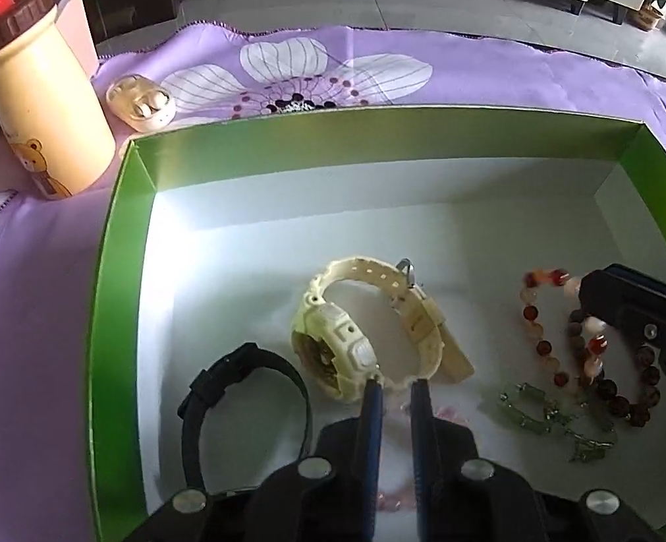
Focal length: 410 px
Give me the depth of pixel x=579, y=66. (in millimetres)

335 mm

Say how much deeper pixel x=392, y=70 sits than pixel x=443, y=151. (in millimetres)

108 mm

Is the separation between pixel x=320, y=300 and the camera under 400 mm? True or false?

True

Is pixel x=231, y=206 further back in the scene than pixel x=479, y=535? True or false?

True

